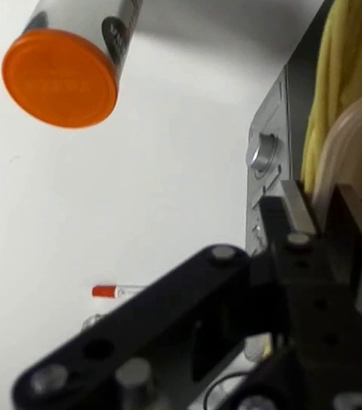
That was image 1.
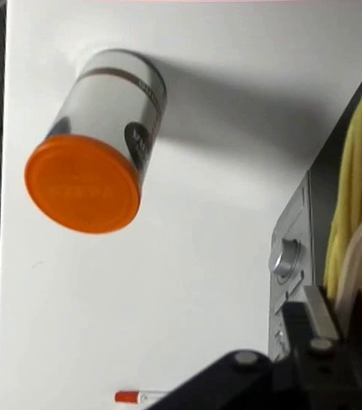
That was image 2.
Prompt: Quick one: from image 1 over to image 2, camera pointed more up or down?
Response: up

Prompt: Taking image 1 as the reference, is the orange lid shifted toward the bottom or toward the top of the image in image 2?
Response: toward the bottom

